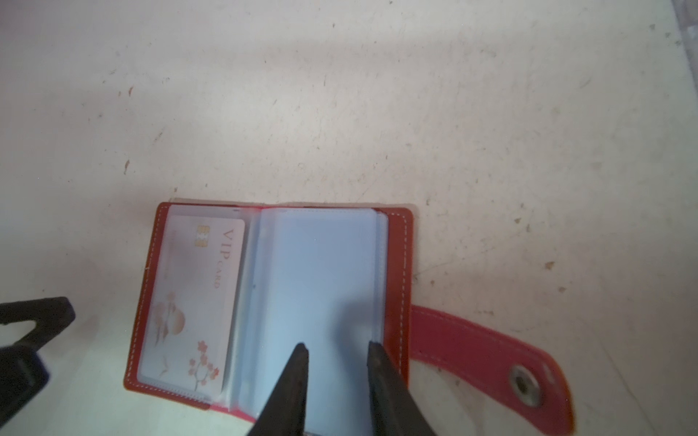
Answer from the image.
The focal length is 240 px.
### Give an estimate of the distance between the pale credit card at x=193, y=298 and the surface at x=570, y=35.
0.228 meters.

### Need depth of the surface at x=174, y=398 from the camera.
0.133 meters.

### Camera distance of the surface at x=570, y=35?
0.115 meters.

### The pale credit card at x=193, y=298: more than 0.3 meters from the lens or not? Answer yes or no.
No.

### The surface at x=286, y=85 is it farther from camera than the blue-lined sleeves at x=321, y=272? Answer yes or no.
Yes.

